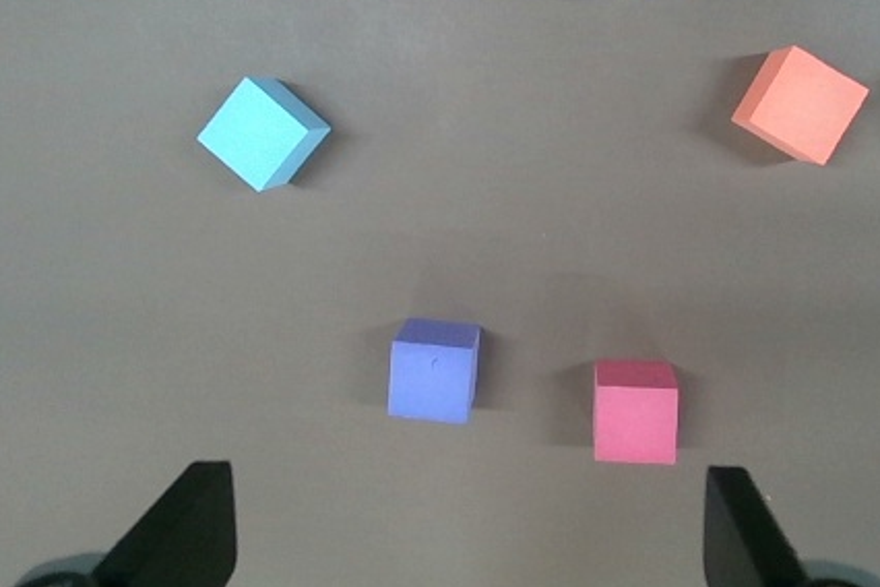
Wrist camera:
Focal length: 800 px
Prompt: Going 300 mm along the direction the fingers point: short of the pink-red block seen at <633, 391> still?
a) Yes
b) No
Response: a

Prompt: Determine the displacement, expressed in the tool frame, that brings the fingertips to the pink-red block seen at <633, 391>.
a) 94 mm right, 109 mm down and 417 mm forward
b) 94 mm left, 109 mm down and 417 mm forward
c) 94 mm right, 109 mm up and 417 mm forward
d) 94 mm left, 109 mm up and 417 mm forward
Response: a

